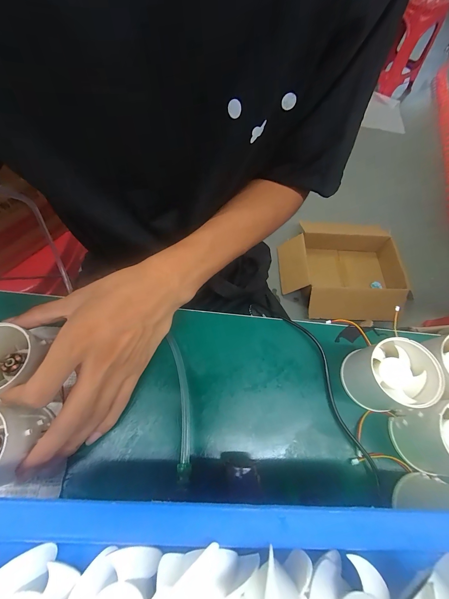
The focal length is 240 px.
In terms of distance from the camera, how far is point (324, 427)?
0.694ft

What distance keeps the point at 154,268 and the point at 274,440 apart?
18.0 centimetres

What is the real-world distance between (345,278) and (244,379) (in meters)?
1.031

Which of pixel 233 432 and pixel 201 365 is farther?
pixel 201 365

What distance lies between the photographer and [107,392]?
18.8 cm

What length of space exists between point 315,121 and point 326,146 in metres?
0.031

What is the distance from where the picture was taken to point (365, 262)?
3.990 ft

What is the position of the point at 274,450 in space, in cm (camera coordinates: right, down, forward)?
(4.1, 12.4, 20.0)

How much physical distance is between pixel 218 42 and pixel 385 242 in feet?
4.146

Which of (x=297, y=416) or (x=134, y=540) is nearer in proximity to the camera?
(x=134, y=540)

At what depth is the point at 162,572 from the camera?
0.344 ft

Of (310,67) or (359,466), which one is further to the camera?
(359,466)

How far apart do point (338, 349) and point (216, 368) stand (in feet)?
0.401

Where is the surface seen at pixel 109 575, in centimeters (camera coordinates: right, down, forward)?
(-5.3, 12.8, 11.2)

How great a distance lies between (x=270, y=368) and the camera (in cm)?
23.1

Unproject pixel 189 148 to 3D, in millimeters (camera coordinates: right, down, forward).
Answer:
(-34, -146, 235)

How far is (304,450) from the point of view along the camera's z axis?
202 millimetres

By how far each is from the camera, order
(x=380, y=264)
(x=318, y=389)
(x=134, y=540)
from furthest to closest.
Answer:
(x=380, y=264), (x=318, y=389), (x=134, y=540)

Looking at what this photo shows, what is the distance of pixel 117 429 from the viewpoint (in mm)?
204

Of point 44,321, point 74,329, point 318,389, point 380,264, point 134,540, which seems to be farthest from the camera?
point 380,264

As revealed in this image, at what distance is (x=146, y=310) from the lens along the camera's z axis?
20.6cm

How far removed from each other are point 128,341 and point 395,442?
237 mm

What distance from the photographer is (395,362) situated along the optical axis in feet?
0.661
